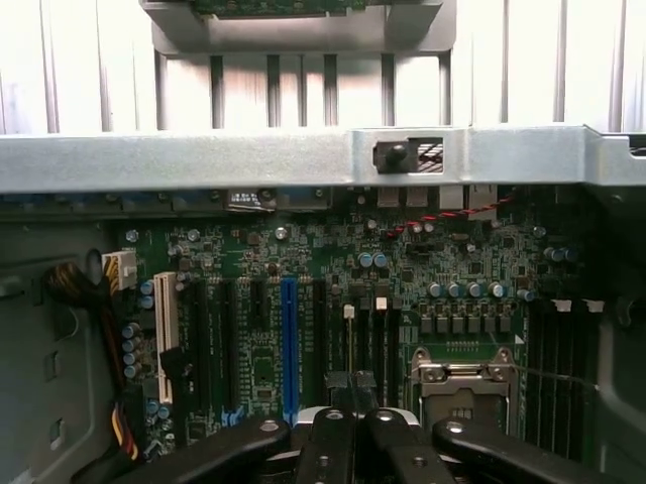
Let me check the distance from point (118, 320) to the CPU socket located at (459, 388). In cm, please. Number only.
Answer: 23.3
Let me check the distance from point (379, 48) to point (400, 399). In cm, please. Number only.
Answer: 24.1
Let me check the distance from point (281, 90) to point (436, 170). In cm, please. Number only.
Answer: 19.3
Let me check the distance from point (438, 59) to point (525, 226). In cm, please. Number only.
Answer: 12.8
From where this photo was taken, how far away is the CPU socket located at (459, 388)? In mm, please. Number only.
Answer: 267
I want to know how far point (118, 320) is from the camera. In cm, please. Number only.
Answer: 26.2
